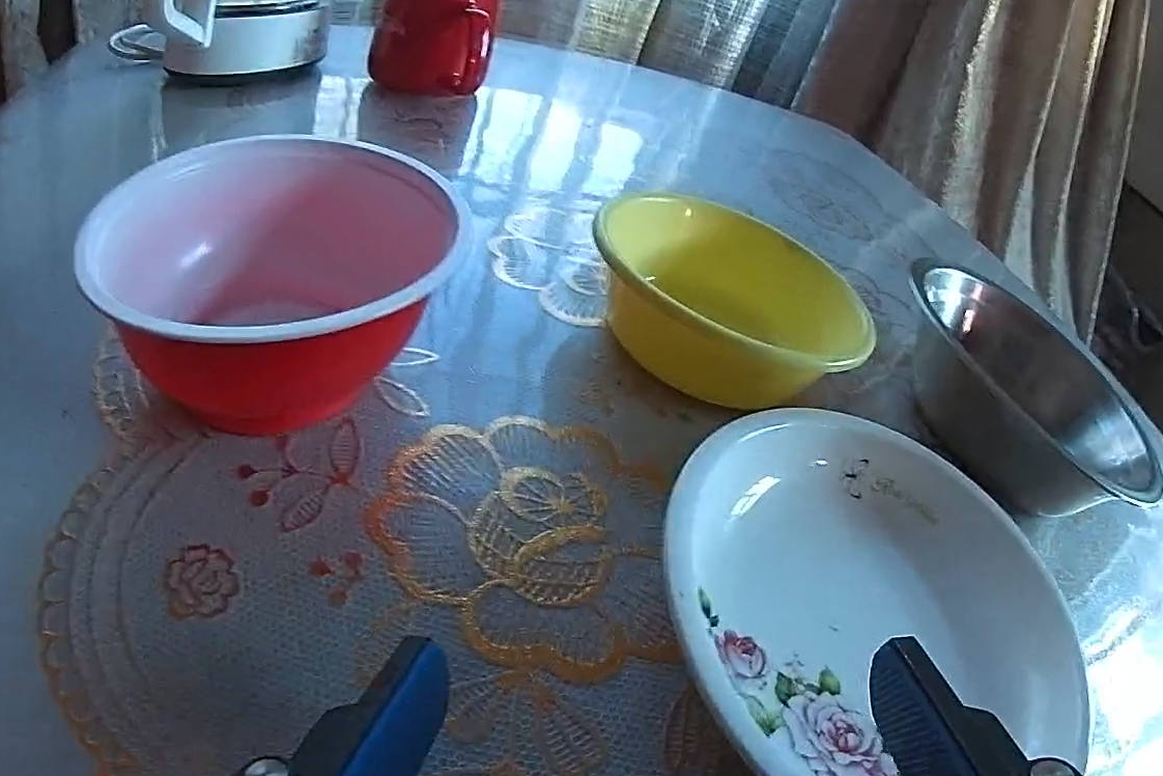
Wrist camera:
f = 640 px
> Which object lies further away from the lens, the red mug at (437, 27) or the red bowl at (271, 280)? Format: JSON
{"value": "red mug"}
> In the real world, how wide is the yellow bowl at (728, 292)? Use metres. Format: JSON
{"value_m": 0.096}
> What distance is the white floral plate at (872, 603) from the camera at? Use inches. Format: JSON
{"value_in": 7.5}
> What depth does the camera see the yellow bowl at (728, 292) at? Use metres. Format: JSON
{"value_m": 0.278}
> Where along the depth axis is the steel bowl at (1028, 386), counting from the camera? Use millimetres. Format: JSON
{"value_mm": 316}
